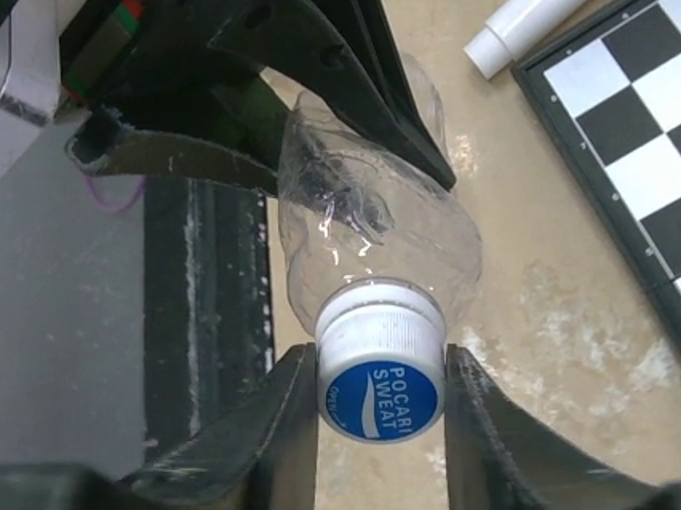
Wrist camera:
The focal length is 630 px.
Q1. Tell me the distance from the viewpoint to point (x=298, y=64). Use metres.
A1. 0.177

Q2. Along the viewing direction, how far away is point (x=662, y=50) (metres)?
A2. 0.336

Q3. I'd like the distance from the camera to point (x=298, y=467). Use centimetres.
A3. 8.5

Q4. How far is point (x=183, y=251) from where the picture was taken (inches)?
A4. 19.2

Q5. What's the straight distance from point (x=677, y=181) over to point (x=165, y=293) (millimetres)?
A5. 357

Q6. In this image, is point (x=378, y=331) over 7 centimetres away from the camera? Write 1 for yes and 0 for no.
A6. 1

